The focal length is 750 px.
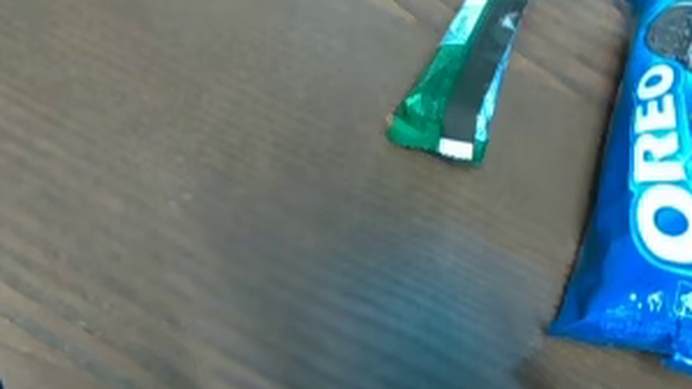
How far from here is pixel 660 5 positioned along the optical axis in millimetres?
300

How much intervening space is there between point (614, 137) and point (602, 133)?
31 mm

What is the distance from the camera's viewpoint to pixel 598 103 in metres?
0.311

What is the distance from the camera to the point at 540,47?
0.320 metres

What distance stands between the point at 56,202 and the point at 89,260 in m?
0.022

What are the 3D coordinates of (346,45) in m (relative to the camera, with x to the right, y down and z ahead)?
(0.000, -0.058, 0.289)

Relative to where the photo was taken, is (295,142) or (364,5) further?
(364,5)

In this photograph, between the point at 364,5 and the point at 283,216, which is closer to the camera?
the point at 283,216

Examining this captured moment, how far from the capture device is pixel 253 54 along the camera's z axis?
10.81 inches

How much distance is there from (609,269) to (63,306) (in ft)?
0.533

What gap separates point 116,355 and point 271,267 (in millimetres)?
52

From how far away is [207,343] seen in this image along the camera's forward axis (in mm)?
215

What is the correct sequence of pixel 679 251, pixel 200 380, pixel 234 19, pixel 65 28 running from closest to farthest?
pixel 200 380, pixel 679 251, pixel 65 28, pixel 234 19

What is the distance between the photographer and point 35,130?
235mm

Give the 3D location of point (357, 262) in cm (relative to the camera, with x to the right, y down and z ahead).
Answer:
(0.4, 2.1, 24.2)

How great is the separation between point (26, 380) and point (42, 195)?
0.055m

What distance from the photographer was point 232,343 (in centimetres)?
21.7

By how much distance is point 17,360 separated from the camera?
0.199 meters

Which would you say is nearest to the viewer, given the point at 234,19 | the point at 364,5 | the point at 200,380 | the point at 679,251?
the point at 200,380

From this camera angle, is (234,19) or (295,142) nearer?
(295,142)

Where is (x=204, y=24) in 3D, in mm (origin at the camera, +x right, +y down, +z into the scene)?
(-52, -63, 276)

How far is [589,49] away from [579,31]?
1.1 cm

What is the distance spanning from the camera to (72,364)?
0.664 feet
